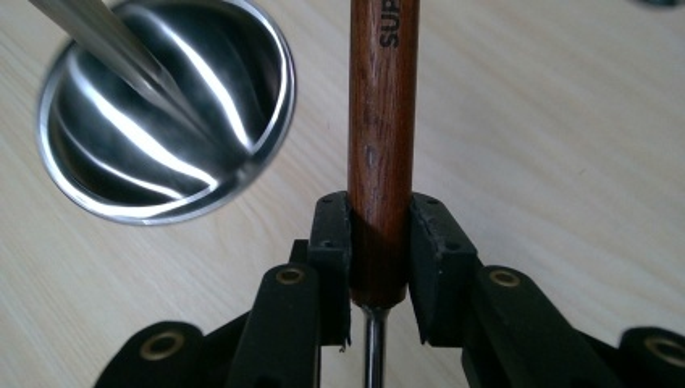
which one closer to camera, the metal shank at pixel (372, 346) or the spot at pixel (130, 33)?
the metal shank at pixel (372, 346)

